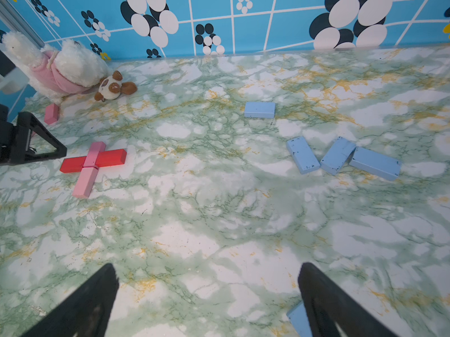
**Question:** open gripper how much for the light blue block @ (378, 164) in millimetres?
**Answer:** 34 millimeters

**Question:** Depth estimate for the pink block @ (87, 175), please. [millimetres]
**Answer:** 397 millimeters

**Question:** what's the real distance the pink block @ (87, 175) to the light blue block @ (378, 164)
[millimetres]
**Answer:** 524 millimeters

**Question:** distance from camera to the small brown-and-white plush dog @ (112, 87) in millimetres?
**Answer:** 497 millimeters

